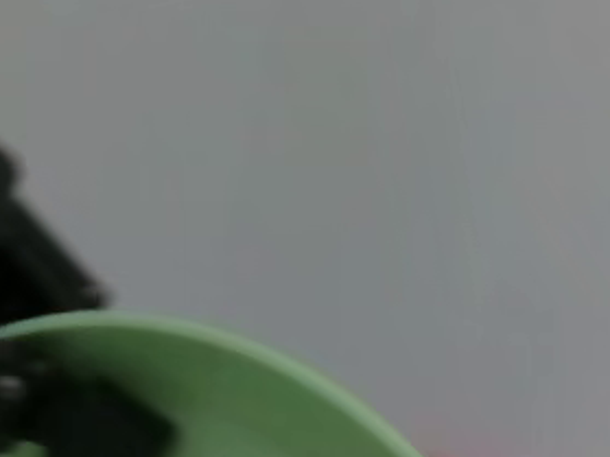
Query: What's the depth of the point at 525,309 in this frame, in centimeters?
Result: I'd say 50.9 cm.
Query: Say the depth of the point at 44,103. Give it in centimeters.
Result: 66.2 cm or so.
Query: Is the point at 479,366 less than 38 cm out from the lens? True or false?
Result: False
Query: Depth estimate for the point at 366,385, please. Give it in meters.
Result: 0.549 m from the camera.
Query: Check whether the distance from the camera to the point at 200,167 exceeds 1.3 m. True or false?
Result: False
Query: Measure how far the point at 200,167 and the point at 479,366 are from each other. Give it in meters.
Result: That's roughly 0.165 m.
